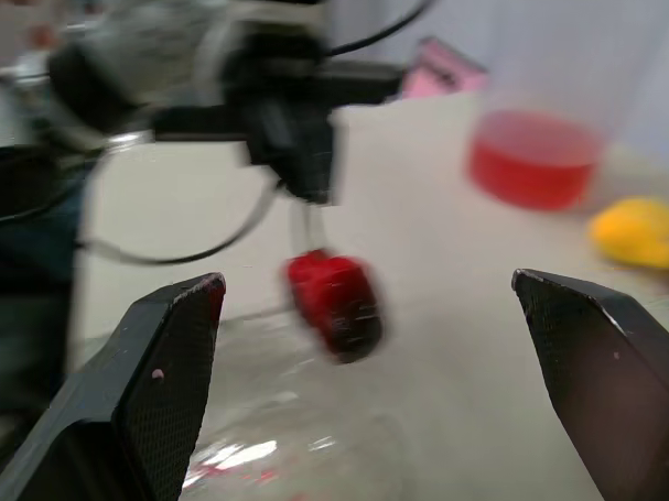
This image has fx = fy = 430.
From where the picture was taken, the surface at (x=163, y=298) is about 7.5 cm away.
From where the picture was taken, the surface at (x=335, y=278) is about 14.1 cm away.
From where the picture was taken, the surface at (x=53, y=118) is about 25.5 cm away.
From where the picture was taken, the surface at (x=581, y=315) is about 7.5 cm away.
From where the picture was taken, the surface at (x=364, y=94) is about 20.5 cm away.
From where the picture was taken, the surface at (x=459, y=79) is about 94.9 cm away.
